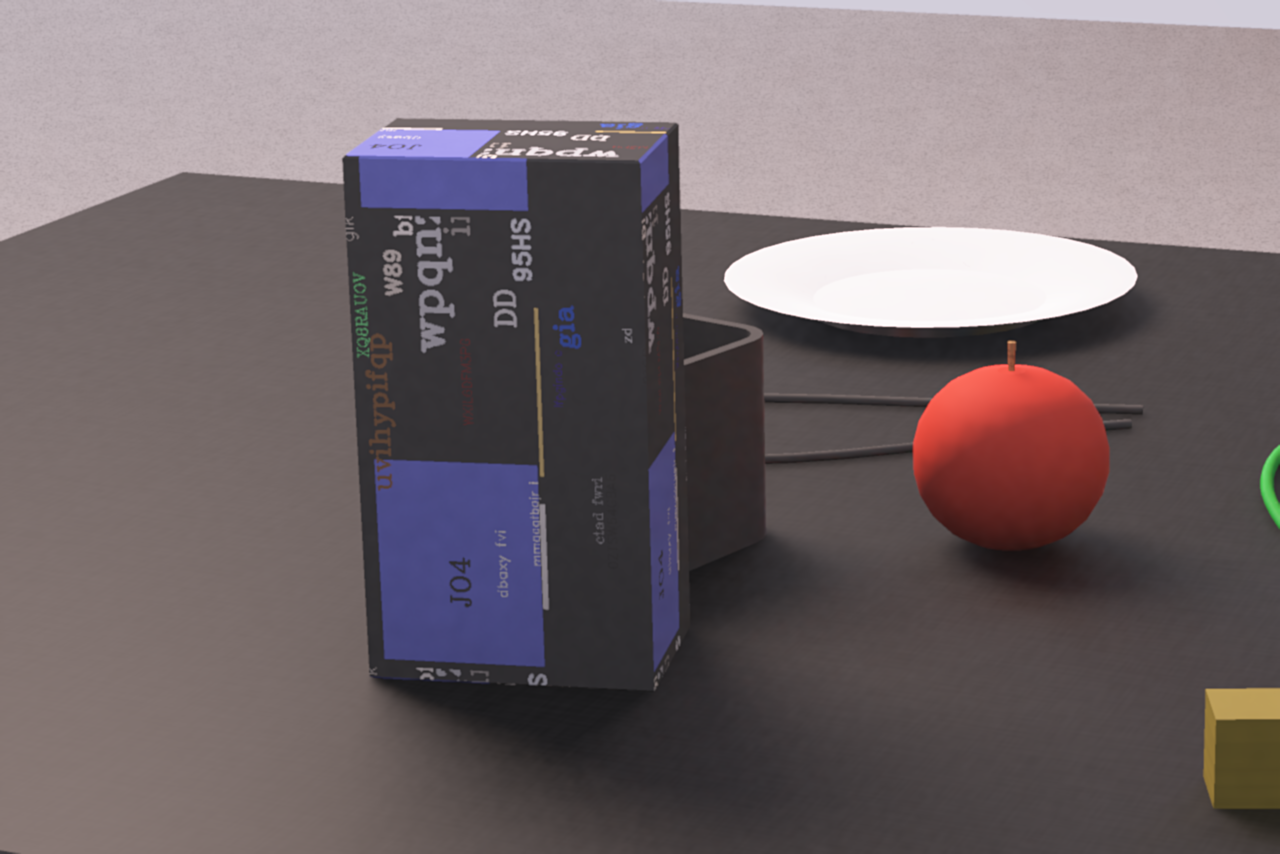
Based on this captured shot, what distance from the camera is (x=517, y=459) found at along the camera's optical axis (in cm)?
101.0

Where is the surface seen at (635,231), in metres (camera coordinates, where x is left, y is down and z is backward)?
(0.001, -0.059, -0.981)

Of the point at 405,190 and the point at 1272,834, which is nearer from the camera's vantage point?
the point at 1272,834

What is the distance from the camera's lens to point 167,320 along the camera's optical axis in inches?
58.49

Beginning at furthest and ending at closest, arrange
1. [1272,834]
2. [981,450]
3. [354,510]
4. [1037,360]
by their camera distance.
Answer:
[1037,360] > [354,510] > [981,450] > [1272,834]

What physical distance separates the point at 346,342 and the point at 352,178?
449 mm

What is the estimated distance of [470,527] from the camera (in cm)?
102.0

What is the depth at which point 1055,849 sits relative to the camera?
0.901 metres

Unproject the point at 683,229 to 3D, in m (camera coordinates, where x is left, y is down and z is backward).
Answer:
(-0.022, -0.099, -1.633)

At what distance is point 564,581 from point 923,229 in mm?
579

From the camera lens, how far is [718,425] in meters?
1.133

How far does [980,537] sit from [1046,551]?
2.9cm

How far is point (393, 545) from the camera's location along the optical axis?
3.368ft

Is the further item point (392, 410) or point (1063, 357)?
point (1063, 357)

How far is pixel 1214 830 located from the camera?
2.988 feet

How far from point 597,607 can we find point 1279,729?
0.720 ft

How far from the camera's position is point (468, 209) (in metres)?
0.990
